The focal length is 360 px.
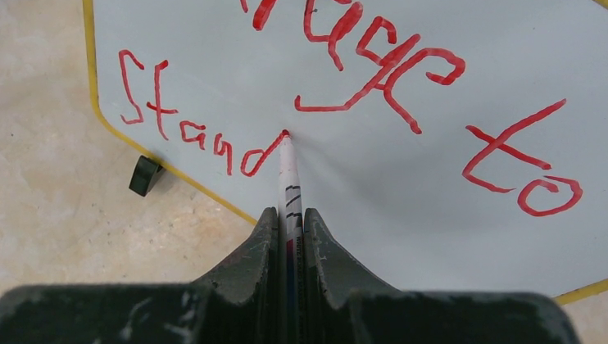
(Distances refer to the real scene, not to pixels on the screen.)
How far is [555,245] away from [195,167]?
0.687 ft

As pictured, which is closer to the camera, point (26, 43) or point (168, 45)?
point (168, 45)

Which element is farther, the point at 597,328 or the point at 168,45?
the point at 597,328

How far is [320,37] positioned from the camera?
0.482ft

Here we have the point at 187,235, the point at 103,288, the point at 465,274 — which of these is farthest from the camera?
the point at 187,235

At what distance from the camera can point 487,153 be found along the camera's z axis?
0.149 m

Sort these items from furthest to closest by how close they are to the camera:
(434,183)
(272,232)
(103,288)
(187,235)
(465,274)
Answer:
(187,235) → (465,274) → (434,183) → (272,232) → (103,288)

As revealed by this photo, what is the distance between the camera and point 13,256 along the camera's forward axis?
265 mm

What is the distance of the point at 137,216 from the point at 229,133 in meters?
0.122

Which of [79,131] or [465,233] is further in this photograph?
[79,131]

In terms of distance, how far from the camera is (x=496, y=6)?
116 millimetres

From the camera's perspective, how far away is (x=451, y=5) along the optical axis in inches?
4.76

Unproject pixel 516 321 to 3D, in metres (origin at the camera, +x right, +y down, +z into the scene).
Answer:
(0.020, 0.014, 0.032)

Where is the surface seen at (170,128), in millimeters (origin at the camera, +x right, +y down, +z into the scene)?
(-85, -28, 224)

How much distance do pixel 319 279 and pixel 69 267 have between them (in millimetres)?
267

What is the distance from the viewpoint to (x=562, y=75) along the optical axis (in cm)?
12.1

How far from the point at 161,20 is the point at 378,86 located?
0.368ft

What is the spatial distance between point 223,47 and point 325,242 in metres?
0.115

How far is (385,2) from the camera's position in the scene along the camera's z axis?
12.9cm

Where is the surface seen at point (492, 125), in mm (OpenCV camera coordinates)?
(76, -19, 141)

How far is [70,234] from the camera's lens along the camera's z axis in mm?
268

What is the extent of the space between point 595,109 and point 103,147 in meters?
0.300

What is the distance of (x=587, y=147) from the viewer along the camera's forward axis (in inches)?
5.19
